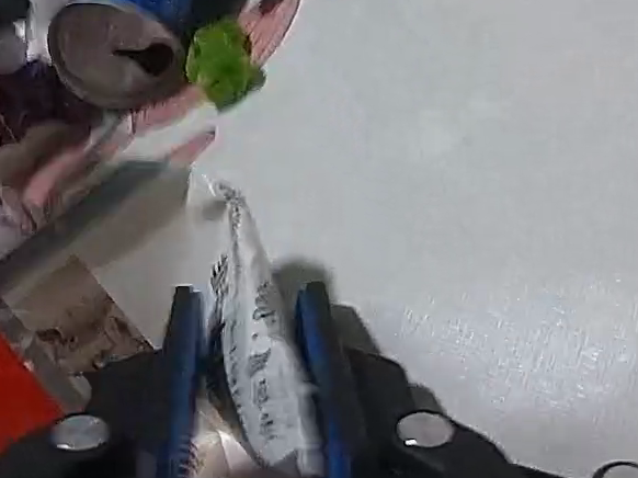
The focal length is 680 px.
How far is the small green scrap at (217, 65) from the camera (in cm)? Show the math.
Real size ≈ 2.2 cm
Endpoints: (188, 80), (253, 48)
Apparent size = √((253 − 188)² + (80 − 48)²) = 72 px
Distance = focal length × real size ÷ apparent size = 680 × 2.2 ÷ 72 = 20.8 cm
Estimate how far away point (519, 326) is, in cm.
10.4
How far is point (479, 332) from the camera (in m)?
0.11
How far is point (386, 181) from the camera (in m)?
0.14
